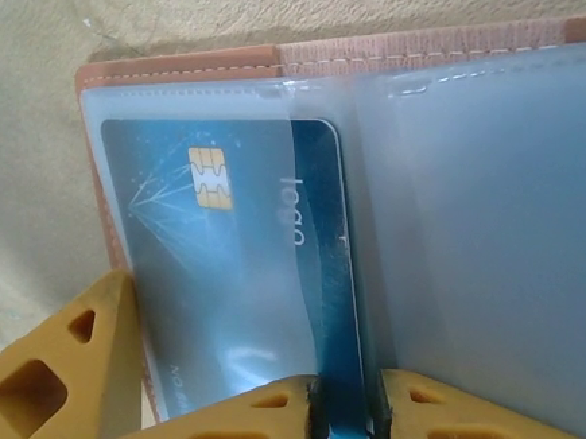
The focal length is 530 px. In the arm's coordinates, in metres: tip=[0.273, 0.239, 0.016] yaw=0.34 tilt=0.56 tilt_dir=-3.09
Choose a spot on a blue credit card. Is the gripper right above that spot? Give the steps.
Blue credit card: at (232, 210)
Where the gripper would land: (350, 395)
Gap right in the image ≈ -0.023 m
Gap up in the image ≈ 0.031 m
Image right, in the arm's axes = (cos(yaw), sin(yaw)) = (cos(0.34), sin(0.34)) = (0.943, 0.333)
Image up, in the arm's axes = (-sin(yaw), cos(yaw)) = (-0.333, 0.943)
Move = gap right · image right + gap up · image up = -0.023 · (0.943, 0.333) + 0.031 · (-0.333, 0.943) = (-0.032, 0.022) m
Target = tip + move = (0.273, 0.239) + (-0.032, 0.022) = (0.241, 0.261) m
Length of the move = √((-0.032)² + 0.022²) = 0.039 m
Lined up (within 0.02 m)? 0.039 ≥ 0.02, so no
